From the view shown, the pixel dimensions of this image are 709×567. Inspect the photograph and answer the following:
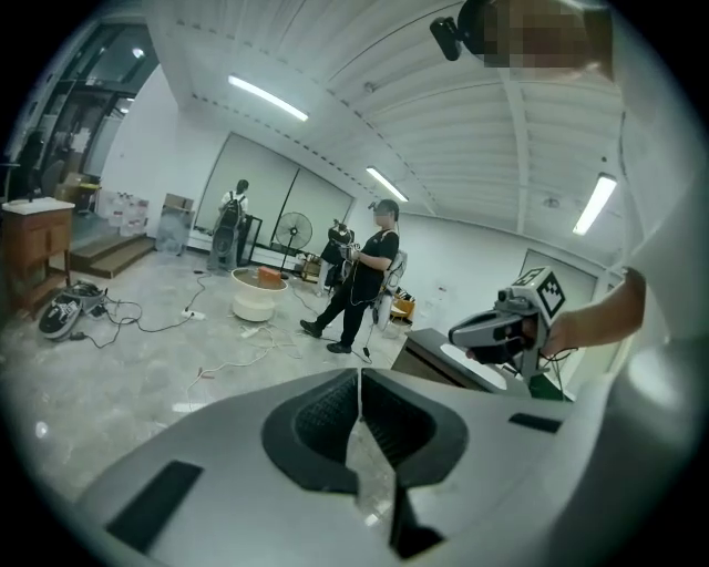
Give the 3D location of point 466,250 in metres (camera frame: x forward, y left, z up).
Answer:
(3.246, -2.406, 0.763)

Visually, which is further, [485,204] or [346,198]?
[346,198]

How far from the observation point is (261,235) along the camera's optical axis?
11.853ft

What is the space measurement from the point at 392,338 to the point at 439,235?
273.1 centimetres

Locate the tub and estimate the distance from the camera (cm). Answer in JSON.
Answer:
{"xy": [256, 295], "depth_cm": 147.8}

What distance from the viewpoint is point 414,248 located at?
417.9cm

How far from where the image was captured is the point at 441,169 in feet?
7.366

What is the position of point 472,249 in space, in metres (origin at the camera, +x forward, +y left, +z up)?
(3.162, -2.496, 0.778)

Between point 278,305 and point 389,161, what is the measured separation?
3.129 meters

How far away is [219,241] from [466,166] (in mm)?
3979

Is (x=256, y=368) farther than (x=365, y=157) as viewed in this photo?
No

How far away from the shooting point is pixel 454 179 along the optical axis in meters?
2.324

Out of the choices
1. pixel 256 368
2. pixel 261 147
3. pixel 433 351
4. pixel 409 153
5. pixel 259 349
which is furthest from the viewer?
pixel 261 147

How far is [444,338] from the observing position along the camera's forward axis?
3.660 feet

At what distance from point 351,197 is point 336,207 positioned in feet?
1.960

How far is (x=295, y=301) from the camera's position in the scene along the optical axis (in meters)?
2.623

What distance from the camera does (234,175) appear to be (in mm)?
2716

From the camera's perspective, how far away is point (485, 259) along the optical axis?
9.687 ft
